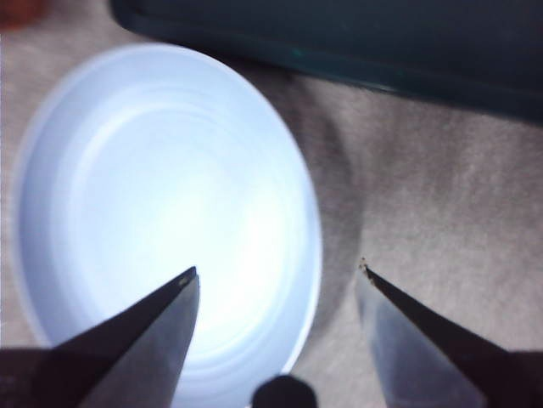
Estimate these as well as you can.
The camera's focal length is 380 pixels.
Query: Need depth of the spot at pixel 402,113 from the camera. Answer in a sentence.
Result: The spot at pixel 402,113 sits 17.0 centimetres from the camera.
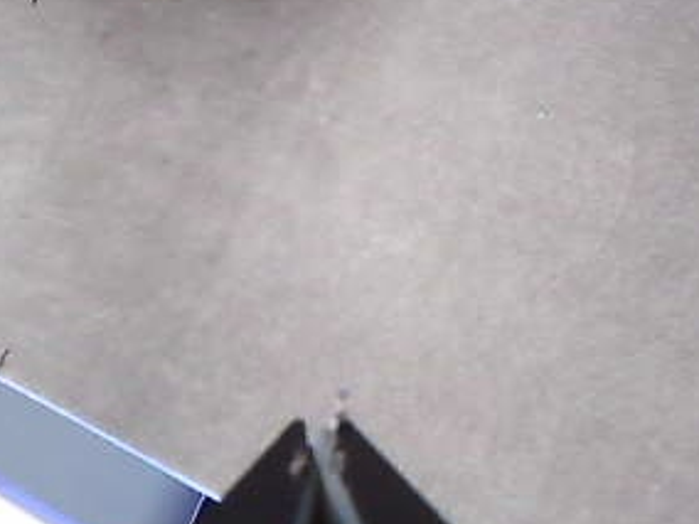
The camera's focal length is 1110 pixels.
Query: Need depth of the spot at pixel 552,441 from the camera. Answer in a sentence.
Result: The spot at pixel 552,441 sits 36.8 centimetres from the camera.
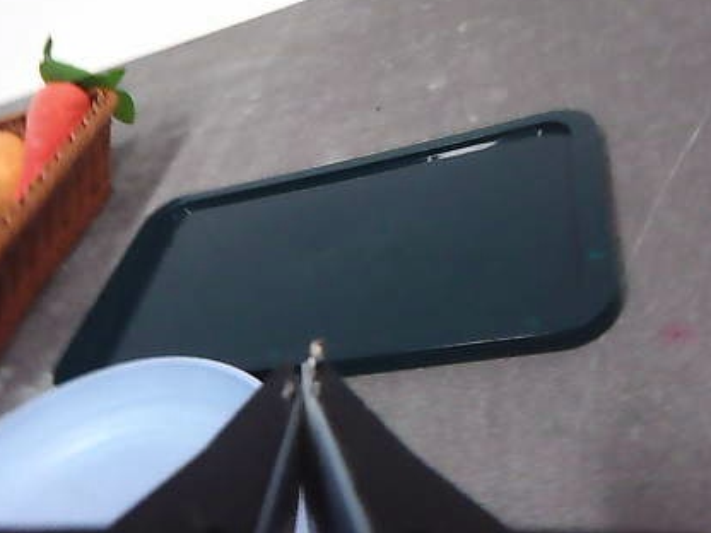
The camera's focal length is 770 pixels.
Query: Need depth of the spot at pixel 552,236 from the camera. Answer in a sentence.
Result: The spot at pixel 552,236 sits 33.4 centimetres from the camera.
